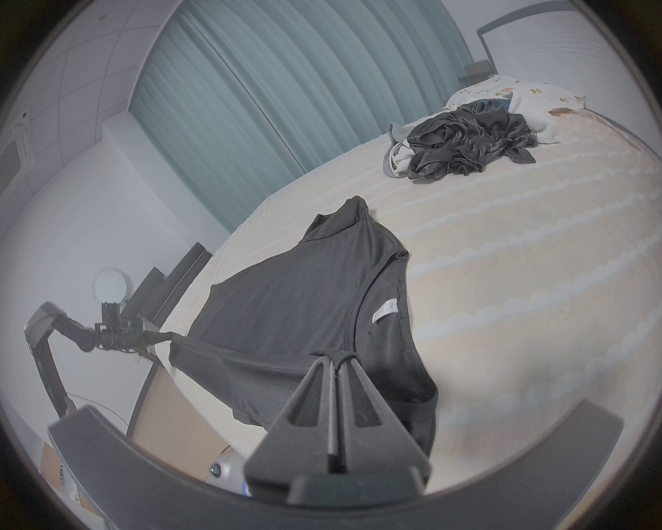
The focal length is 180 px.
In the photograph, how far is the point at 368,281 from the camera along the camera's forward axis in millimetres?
226

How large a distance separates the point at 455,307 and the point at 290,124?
181.7 centimetres

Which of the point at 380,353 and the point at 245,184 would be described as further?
the point at 245,184

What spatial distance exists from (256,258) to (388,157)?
0.474m

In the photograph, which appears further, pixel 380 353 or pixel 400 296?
pixel 400 296

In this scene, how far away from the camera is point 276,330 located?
0.259m

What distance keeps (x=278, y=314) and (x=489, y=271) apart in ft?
0.957

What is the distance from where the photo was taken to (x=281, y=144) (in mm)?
1467

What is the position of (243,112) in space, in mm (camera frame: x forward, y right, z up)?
(1258, -816, 1433)

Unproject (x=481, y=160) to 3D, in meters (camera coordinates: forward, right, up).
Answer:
(0.243, 0.282, 0.195)

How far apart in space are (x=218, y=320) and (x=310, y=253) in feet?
0.949

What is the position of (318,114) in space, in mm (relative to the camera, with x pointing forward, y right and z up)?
(1226, -100, 1263)

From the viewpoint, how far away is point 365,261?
254mm

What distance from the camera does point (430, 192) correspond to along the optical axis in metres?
0.290

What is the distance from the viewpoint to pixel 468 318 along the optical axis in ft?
0.437

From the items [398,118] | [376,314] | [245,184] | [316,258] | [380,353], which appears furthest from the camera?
[245,184]

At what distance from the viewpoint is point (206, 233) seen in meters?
2.161

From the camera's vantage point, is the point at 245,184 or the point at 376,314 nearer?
the point at 376,314

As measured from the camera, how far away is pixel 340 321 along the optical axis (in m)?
0.209

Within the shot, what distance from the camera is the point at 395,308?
174 millimetres

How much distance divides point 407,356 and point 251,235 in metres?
0.849

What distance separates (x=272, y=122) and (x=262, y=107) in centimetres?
17.4

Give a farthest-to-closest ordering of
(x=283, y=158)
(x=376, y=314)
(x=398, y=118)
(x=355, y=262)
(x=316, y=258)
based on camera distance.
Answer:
(x=283, y=158) > (x=398, y=118) > (x=316, y=258) > (x=355, y=262) > (x=376, y=314)
